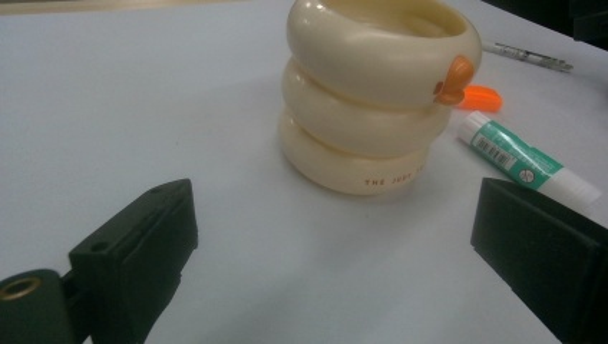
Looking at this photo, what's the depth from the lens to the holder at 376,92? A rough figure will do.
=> 14 centimetres.
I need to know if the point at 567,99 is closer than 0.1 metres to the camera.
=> No.
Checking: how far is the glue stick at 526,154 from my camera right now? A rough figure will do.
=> 22 centimetres.
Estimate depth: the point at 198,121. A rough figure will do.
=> 23 centimetres.
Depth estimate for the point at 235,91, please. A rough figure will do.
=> 26 centimetres.
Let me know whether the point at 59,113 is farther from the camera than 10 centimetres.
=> Yes.
